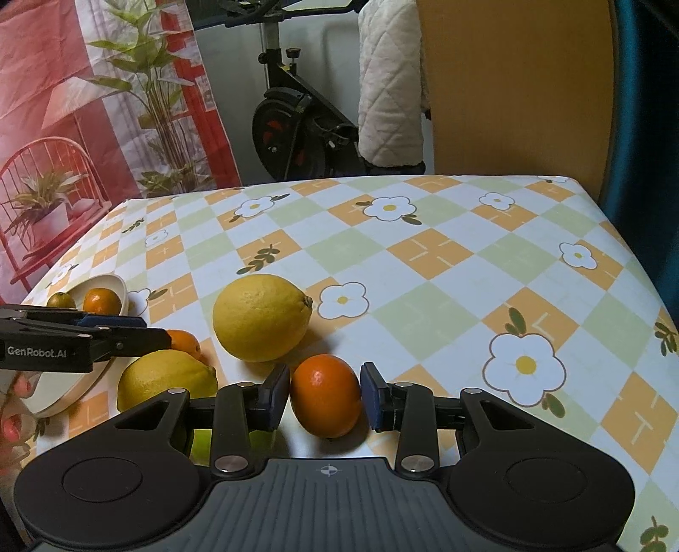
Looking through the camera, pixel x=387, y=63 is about 53.2 cm away.
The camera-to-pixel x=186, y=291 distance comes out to 29.5 cm.
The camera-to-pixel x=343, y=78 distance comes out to 114.3 cm.
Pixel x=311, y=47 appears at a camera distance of 110.1 cm.
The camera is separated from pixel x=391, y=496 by 4.8 cm.
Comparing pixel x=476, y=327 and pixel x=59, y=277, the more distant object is pixel x=59, y=277.
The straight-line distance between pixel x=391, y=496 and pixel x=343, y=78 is 147.9 cm.
